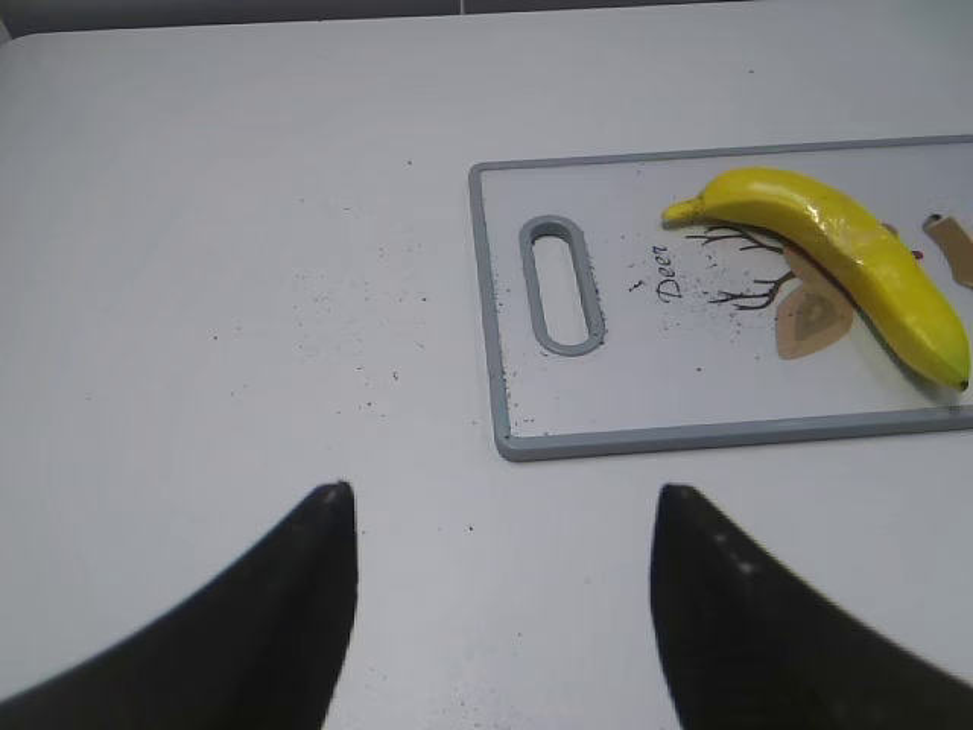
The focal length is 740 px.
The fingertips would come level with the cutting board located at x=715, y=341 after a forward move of 0.287 metres.
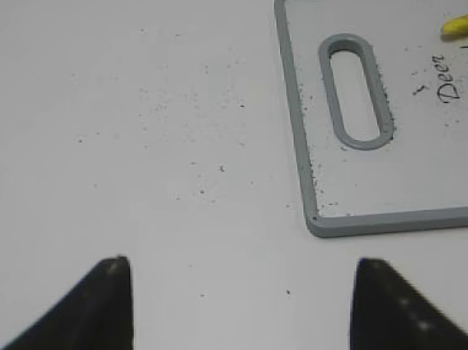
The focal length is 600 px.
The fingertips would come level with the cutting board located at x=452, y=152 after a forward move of 0.264 metres.
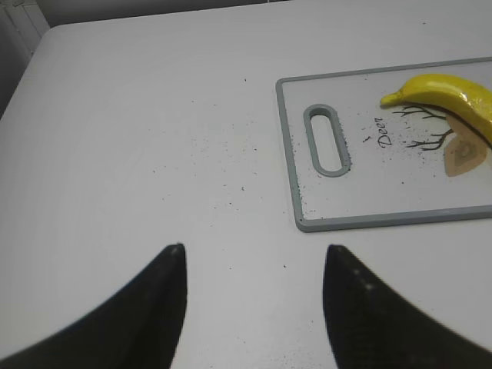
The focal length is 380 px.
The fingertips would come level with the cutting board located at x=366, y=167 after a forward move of 0.278 metres.
